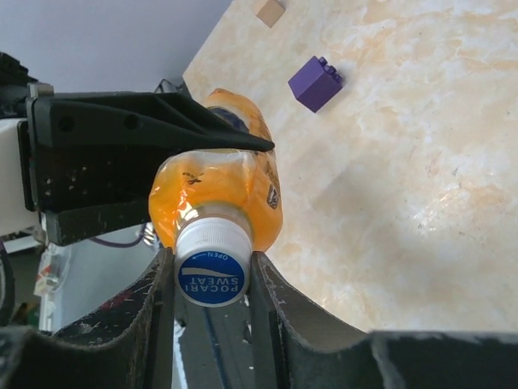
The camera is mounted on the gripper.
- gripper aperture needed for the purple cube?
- 4.6cm
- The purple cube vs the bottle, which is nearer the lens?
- the bottle
